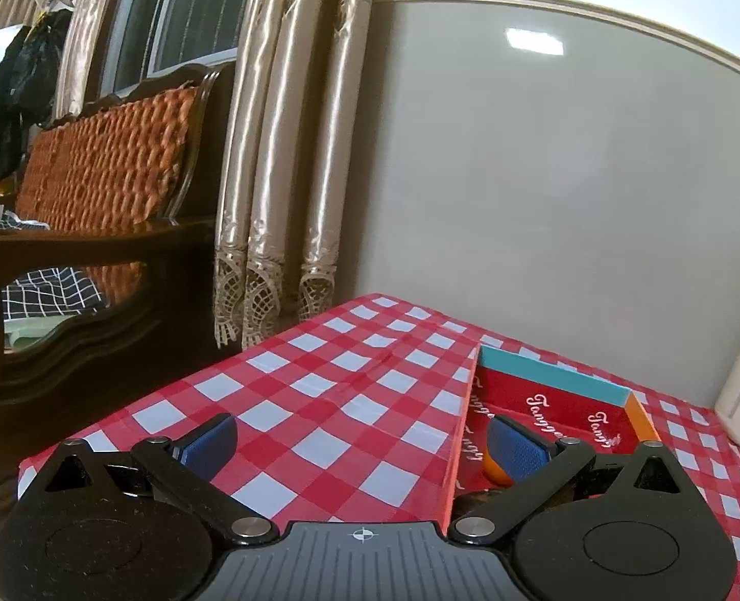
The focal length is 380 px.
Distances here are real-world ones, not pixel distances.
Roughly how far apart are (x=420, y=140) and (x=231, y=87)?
0.360m

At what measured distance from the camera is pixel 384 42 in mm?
546

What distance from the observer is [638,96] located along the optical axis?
1.269ft

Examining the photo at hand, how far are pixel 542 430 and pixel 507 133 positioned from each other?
1.358ft

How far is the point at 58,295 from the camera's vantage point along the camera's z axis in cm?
60.6

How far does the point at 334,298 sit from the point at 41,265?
0.494 metres

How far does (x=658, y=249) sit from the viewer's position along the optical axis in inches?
16.65

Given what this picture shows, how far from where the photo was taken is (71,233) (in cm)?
40.3

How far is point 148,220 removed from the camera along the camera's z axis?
0.597 metres

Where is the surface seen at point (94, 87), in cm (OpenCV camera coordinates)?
(-118.3, -95.9, 114.1)

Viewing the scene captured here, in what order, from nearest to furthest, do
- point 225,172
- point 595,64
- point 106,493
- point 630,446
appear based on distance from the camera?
point 106,493 → point 630,446 → point 595,64 → point 225,172

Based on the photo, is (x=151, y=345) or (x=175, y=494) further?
(x=151, y=345)

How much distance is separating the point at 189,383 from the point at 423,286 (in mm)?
410

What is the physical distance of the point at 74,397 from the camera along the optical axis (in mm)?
460

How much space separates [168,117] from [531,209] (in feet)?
2.236

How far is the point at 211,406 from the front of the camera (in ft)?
0.886

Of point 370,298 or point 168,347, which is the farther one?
point 168,347

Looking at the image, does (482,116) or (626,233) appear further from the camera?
(482,116)

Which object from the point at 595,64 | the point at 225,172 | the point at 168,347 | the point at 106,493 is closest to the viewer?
the point at 106,493

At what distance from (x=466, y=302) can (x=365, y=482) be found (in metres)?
0.402

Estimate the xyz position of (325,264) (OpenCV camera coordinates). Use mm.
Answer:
(-72, -58, 609)

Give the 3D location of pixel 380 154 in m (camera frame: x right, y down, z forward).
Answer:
(0.018, -0.240, 0.598)

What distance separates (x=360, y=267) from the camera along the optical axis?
0.657 m
